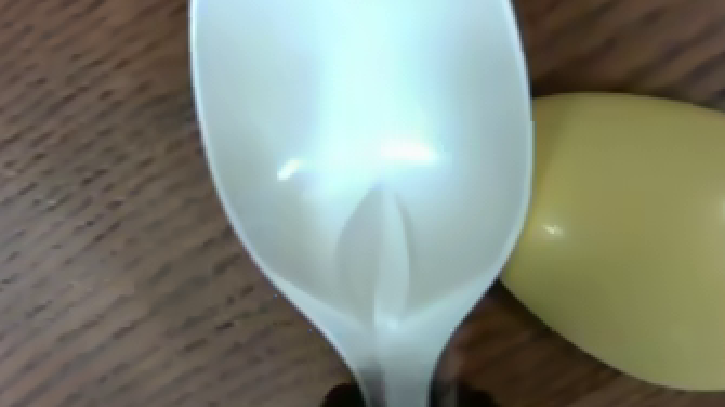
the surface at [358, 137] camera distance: 81 millimeters
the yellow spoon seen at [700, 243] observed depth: 80 millimeters
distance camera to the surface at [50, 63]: 91 millimeters
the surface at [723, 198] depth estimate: 78 millimeters
